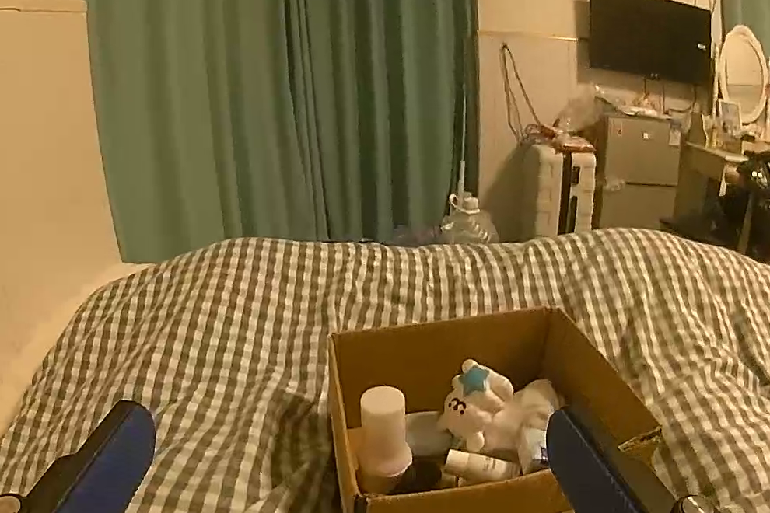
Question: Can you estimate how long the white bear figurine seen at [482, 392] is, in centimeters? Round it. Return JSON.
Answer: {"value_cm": 6}

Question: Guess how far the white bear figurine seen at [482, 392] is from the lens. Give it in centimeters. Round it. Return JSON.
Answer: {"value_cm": 36}

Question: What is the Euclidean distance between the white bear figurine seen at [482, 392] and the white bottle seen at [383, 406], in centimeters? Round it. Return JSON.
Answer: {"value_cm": 9}

